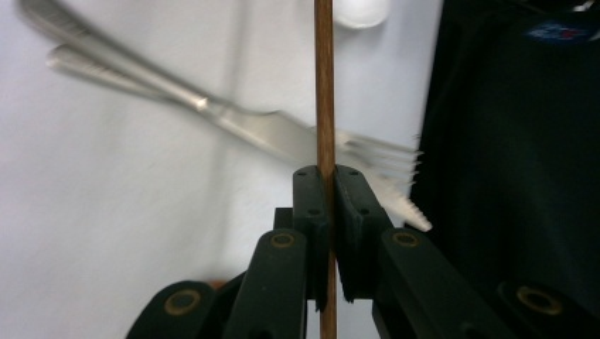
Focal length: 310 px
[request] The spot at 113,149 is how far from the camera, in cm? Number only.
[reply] 15.6
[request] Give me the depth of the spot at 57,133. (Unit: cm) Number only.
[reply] 15.2
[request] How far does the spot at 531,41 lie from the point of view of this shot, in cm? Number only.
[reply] 23.2
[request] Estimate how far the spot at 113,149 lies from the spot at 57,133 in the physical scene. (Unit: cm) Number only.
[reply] 2.8
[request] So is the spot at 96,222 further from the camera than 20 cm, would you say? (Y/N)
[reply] N
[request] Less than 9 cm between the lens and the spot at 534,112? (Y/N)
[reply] N
